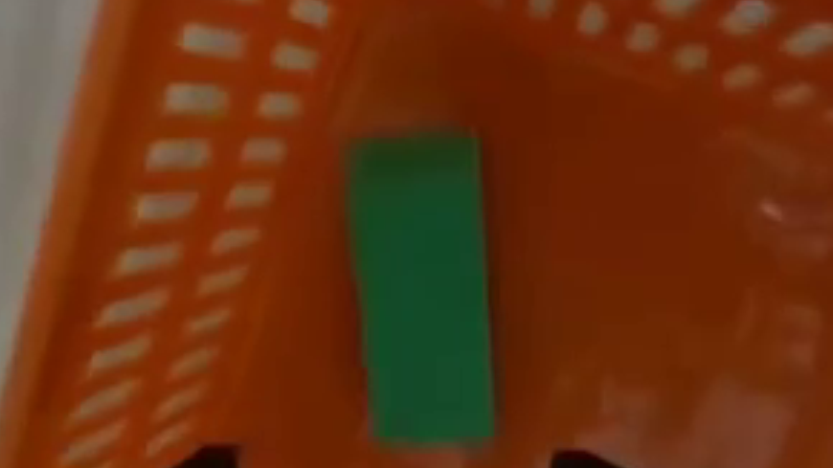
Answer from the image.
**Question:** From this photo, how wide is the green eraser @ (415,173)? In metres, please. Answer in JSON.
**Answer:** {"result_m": 0.019}

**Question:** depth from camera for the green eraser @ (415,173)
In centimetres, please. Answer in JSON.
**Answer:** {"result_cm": 13.6}

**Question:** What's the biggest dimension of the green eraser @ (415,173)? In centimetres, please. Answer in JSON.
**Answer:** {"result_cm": 4.7}

